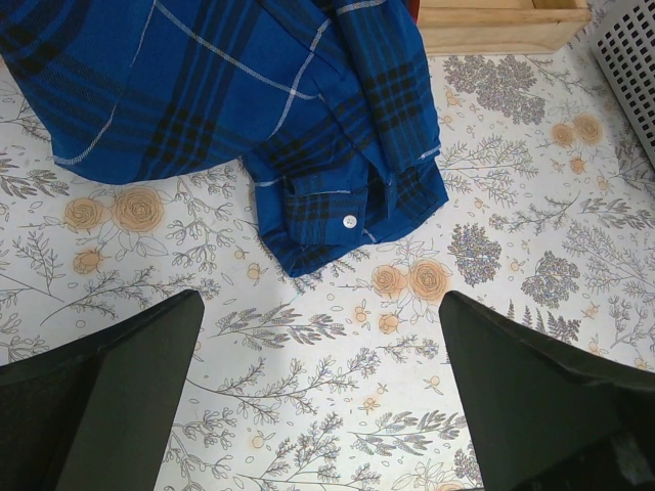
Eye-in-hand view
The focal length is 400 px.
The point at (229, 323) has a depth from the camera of 0.323 m.
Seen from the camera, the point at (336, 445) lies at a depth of 0.321 m.
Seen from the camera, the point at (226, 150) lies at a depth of 0.276 m.
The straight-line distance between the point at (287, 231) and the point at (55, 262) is 0.180 m.
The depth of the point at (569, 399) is 0.073 m.
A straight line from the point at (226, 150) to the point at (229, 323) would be 0.137 m long.
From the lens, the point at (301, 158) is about 0.303 m away.
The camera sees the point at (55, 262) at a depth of 0.302 m.
